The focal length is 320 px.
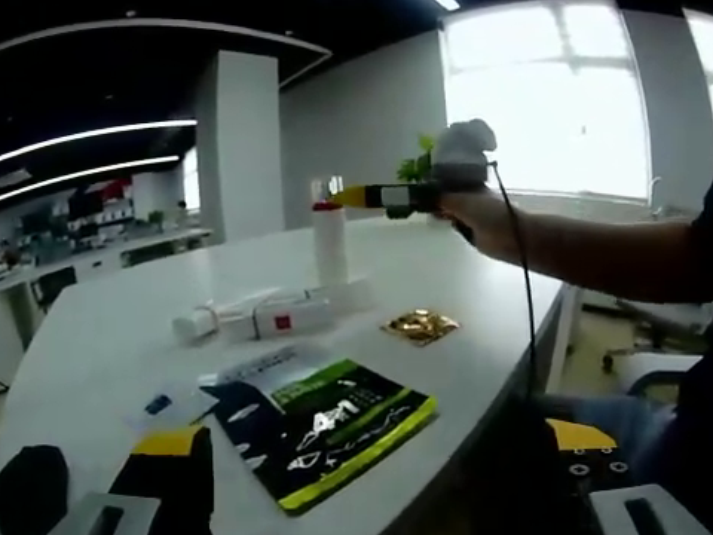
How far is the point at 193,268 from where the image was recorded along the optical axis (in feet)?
2.405

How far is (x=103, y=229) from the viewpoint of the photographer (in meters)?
3.689

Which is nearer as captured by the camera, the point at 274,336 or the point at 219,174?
the point at 274,336

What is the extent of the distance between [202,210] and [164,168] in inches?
100.25

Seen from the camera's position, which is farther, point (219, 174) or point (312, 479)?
point (219, 174)

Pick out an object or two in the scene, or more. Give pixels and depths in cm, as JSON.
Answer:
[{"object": "white bottle", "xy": [327, 235], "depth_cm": 44.3}, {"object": "white table", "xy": [103, 342], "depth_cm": 31.0}, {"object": "gold sachet", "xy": [424, 326], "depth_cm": 31.2}]

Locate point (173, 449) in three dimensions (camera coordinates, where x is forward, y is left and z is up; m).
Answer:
(0.077, 0.061, -0.058)

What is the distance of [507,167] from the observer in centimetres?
222.3

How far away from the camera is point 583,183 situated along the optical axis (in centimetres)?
184.3

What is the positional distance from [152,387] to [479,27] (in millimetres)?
3099

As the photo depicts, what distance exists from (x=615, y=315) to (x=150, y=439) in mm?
2656

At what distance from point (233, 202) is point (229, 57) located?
5.051ft

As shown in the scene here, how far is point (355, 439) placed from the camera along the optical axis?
162 mm

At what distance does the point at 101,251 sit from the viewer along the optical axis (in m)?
1.967

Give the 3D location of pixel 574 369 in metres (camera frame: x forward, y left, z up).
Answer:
(1.277, -1.118, -0.511)

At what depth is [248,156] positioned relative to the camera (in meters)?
2.836

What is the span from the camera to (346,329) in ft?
1.066

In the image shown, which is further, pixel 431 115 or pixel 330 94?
pixel 330 94
